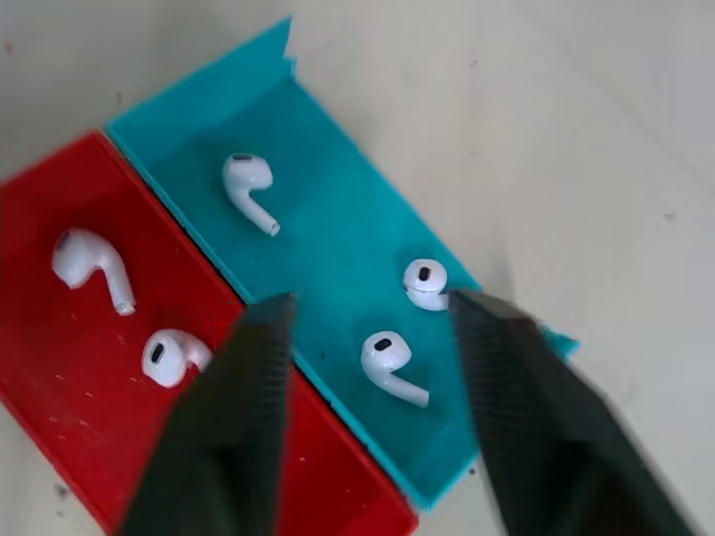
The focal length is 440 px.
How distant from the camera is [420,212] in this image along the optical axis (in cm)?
21.7

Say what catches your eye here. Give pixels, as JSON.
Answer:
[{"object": "blue tray", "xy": [336, 223]}]

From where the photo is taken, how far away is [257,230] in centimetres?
19.1

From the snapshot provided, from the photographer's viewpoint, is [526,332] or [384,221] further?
[384,221]

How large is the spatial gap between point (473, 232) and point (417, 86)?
0.08 metres

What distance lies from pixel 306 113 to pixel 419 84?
6.7 centimetres

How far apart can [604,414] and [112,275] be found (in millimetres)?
165

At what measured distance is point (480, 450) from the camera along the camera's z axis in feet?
0.26

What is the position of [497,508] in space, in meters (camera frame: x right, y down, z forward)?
(0.024, 0.040, 0.073)

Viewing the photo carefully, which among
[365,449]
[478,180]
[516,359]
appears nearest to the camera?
[516,359]

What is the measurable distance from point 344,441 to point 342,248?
8.2 cm

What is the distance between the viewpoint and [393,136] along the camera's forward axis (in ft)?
0.74

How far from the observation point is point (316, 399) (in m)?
0.16

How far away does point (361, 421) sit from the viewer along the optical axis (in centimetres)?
16.8

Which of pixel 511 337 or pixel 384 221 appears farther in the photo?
pixel 384 221

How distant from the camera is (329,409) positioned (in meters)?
0.16

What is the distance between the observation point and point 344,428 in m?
0.16

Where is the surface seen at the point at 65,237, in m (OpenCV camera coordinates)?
(-0.109, -0.012, 0.167)
